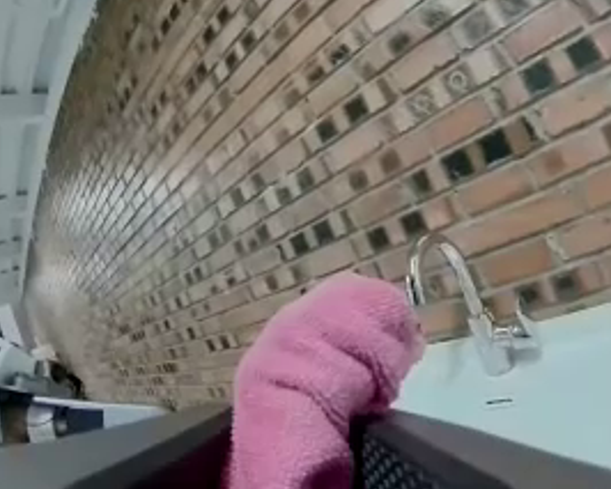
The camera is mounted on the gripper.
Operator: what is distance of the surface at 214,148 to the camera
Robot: The depth is 900 millimetres.
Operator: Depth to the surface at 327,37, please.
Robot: Maybe 619 millimetres.
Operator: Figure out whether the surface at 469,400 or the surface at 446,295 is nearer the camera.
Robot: The surface at 469,400 is the nearer one.
